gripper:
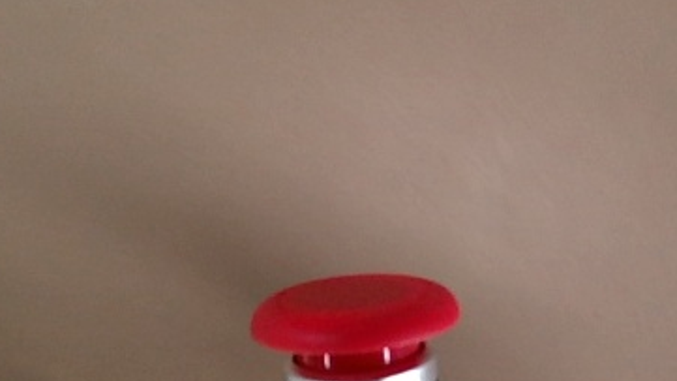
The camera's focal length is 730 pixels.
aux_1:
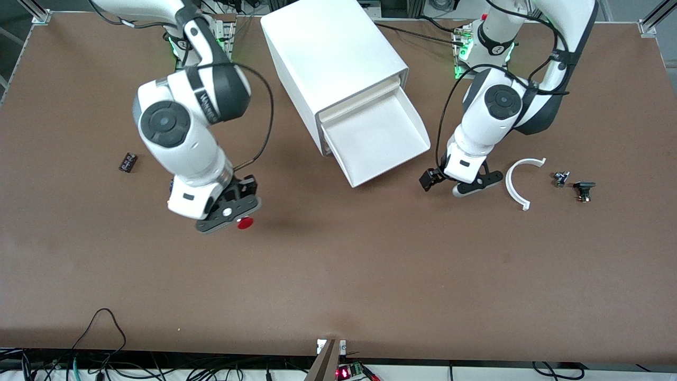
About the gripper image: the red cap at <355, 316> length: 1.5 inches
